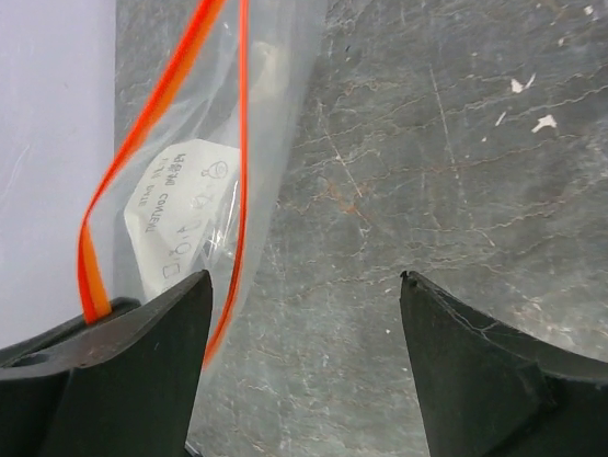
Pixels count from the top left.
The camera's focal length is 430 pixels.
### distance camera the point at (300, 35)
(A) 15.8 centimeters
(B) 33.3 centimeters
B

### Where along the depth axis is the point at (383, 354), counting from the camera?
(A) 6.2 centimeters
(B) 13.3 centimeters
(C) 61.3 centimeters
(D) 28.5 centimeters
D

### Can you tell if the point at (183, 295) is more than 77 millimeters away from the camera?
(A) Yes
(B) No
A

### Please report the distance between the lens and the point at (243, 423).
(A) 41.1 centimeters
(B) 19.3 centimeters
A

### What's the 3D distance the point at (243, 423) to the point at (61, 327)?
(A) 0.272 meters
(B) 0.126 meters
A

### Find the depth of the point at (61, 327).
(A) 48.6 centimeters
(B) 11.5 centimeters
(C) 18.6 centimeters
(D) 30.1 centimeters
C

